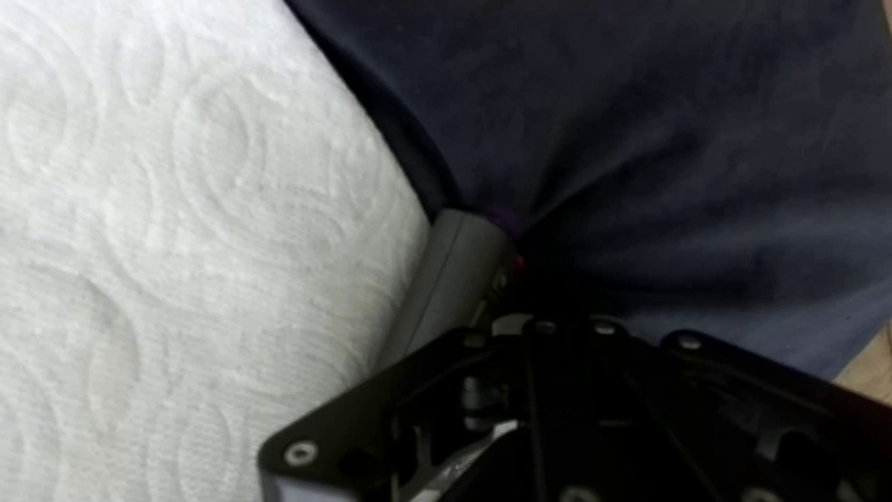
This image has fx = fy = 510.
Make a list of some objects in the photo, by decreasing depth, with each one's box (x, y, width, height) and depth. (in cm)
1. dark blue cloth: [287, 0, 605, 377]; 17.3 cm
2. gray cylindrical device: [376, 210, 140, 161]; 13.9 cm
3. white paper towel roll: [0, 0, 427, 502]; 12.7 cm

